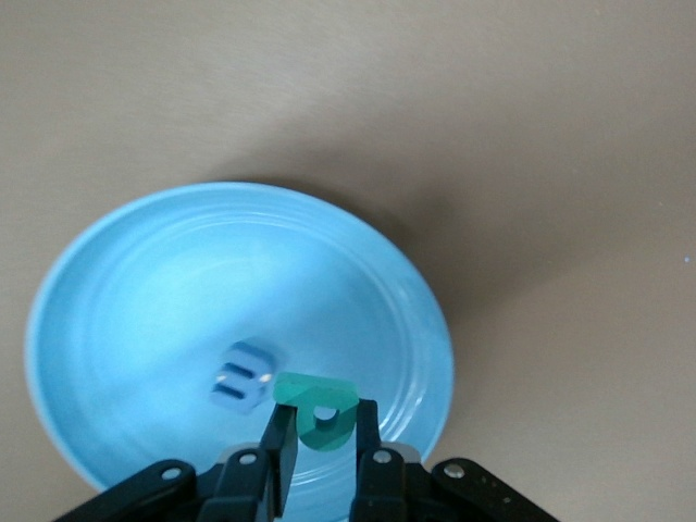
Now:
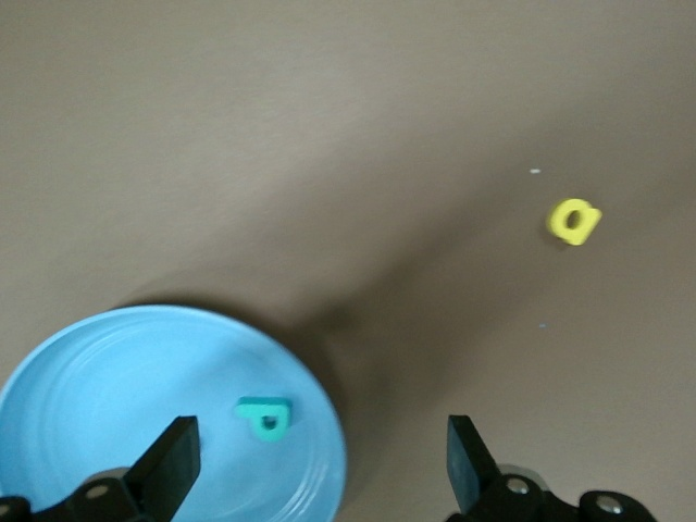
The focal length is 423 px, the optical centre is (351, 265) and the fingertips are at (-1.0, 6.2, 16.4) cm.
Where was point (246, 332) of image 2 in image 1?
[351, 229]
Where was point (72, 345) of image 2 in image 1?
[131, 231]
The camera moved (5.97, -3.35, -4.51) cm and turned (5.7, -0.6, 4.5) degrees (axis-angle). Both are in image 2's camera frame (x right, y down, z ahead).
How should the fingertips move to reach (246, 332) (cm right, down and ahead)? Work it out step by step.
In image 1: (351, 229)
Lens distortion: small
Corrected for the turn = (351, 229) rotated by (-5.7, 0.6, -4.5) degrees = (354, 271)
Shift in x = 354 - 246 = 108 px
Pixels from centre = 354 - 351 = 3 px
Depth = (focal length * move right - pixels from centre * move ahead) / shift = (423 * 5.97 - 3 * (-4.51)) / 108 = (2525.31 - (-13.53)) / 108 = 2538.84 / 108 = 23.5 cm
Right of the camera = (x - centre x) * depth / focal length = (246 - 351) * 23.5 / 423 = -5.8 cm
Down from the camera = (y - centre y) * depth / focal length = (332 - 265) * 23.5 / 423 = 3.7 cm
Offset = (right, down, depth) - fingertips = (-5.8, 3.7, 23.5) - (-1.0, 6.2, 16.4) = (-4.8, -2.5, 7.1) cm
Would closing now pinch that exact spot? no
